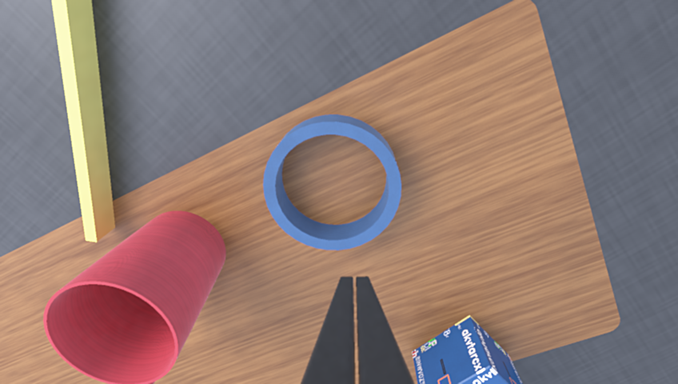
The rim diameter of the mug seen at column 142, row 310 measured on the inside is 7.2 cm.
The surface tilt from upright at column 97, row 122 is 0°.
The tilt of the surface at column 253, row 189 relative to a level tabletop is 0°.
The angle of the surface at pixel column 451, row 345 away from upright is 0°.
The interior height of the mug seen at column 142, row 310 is 9.1 cm.
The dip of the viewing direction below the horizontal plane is 68°.
